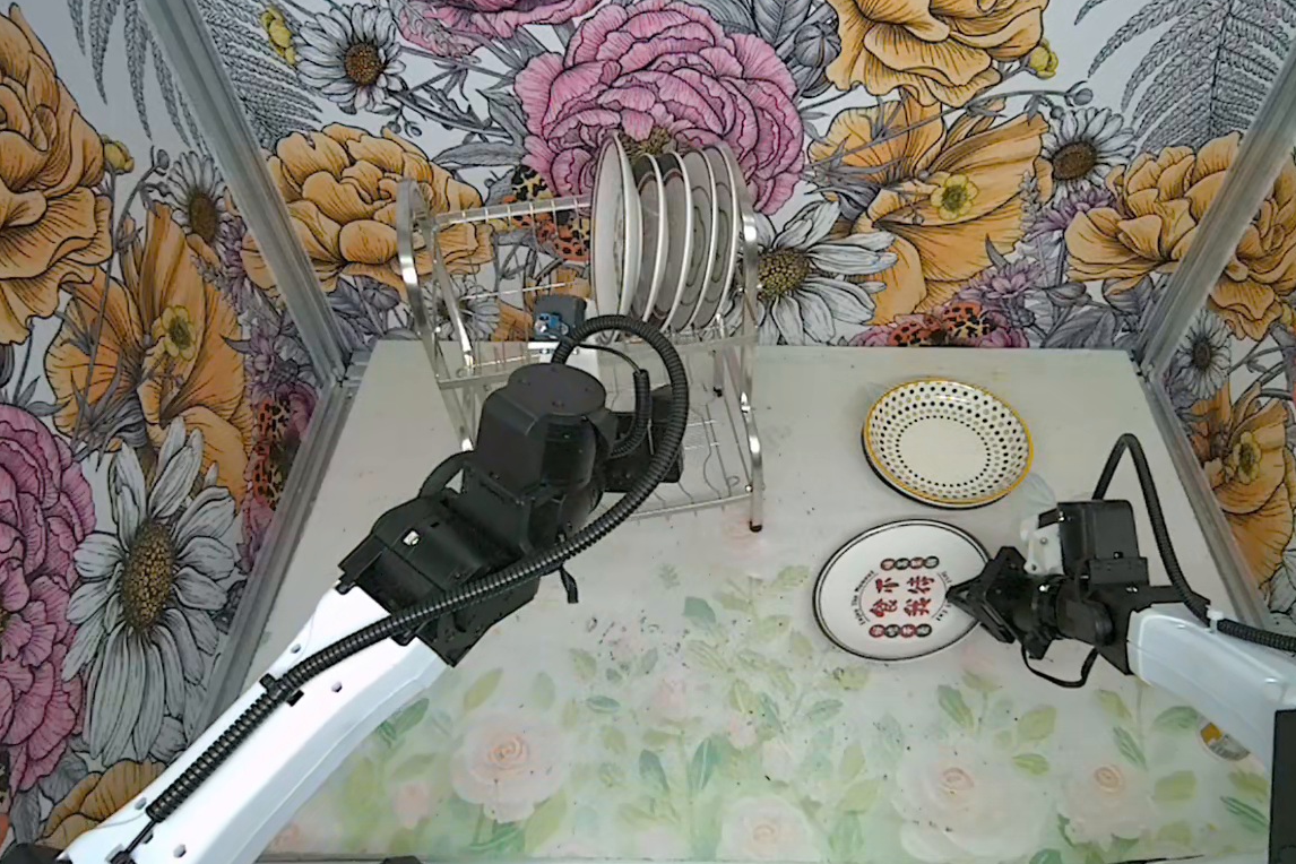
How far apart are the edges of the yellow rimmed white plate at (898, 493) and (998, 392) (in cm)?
20.5
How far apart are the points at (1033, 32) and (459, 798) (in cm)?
99.7
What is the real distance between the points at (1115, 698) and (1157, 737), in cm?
5.3
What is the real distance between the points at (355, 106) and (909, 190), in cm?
66.6
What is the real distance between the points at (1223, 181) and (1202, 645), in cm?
72.6
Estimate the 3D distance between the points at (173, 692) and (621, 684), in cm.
47.3
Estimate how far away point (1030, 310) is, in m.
1.232
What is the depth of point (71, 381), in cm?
76.1
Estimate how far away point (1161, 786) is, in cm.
85.5
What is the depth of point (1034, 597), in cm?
79.8
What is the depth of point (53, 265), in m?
0.739
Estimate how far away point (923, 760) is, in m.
0.879
